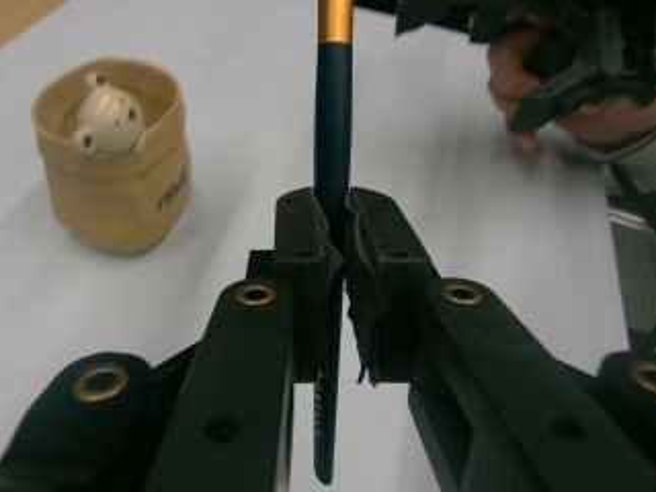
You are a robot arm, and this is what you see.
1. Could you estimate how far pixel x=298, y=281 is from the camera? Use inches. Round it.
3 in.
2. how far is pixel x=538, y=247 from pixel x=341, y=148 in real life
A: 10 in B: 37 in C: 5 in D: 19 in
A: 10 in
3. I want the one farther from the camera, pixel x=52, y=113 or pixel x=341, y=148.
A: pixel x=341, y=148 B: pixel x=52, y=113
B: pixel x=52, y=113
